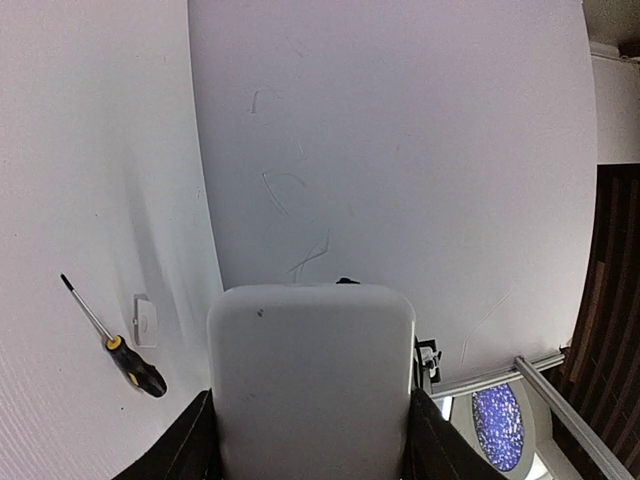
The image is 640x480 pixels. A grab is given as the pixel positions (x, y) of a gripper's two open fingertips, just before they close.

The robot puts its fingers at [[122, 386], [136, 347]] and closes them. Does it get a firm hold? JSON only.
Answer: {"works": true}

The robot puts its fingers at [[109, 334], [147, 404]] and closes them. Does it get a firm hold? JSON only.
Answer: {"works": true}

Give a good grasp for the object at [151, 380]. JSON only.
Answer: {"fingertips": [[124, 385], [137, 350]]}

